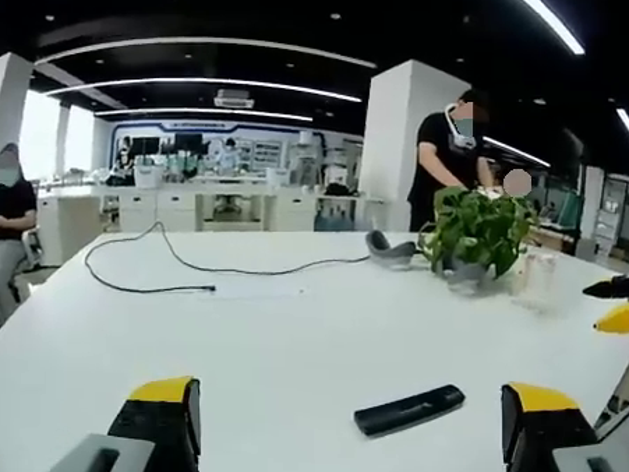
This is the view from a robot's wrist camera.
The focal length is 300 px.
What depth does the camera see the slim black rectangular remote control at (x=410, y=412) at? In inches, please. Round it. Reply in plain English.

12 in from the camera.

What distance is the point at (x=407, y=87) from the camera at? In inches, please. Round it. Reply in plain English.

110 in from the camera.

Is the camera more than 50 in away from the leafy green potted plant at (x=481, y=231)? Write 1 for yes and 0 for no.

0

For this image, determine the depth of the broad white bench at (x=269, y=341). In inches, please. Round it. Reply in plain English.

18 in or so.

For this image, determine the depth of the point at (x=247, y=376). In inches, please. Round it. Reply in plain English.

Maybe 14 in.

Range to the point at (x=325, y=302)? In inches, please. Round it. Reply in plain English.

24 in, roughly.

